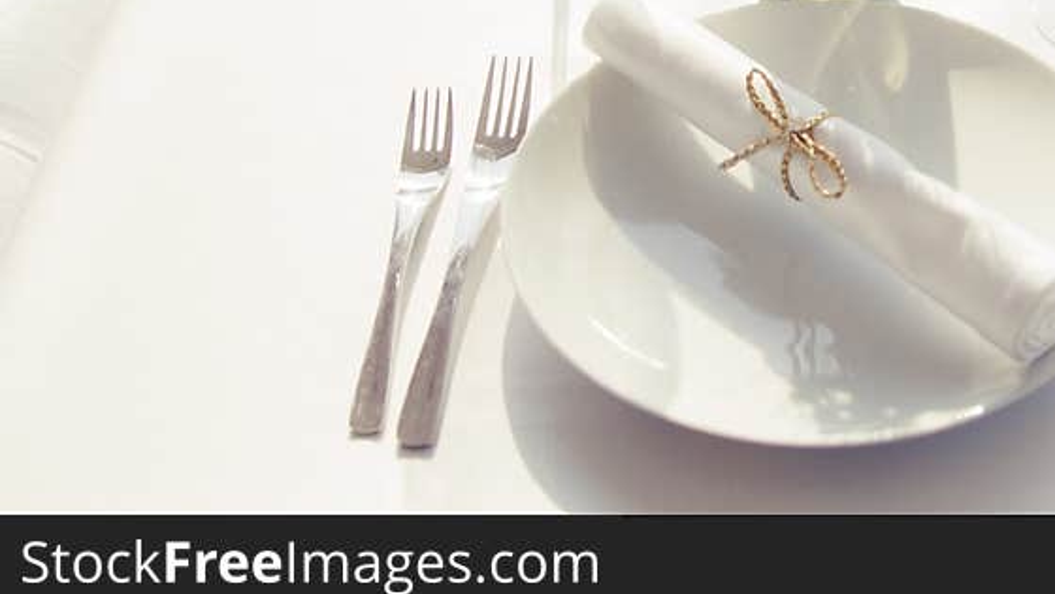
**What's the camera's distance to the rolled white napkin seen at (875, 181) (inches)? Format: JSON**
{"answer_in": 43.2}

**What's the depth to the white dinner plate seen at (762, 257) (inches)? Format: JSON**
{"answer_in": 44.4}

